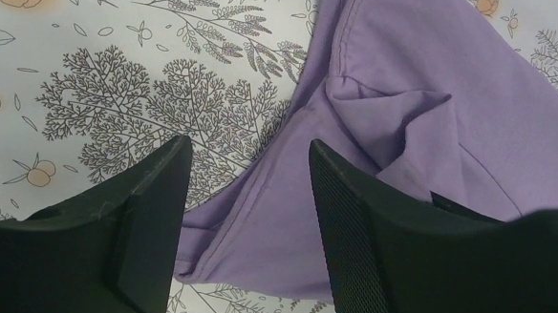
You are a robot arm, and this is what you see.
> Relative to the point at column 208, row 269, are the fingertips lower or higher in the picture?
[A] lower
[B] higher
[B] higher
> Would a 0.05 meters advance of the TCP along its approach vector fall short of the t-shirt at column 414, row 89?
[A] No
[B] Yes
[B] Yes
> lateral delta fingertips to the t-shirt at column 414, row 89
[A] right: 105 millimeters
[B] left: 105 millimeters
[A] right: 105 millimeters
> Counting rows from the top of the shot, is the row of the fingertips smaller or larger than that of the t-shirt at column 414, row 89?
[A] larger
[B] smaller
[A] larger
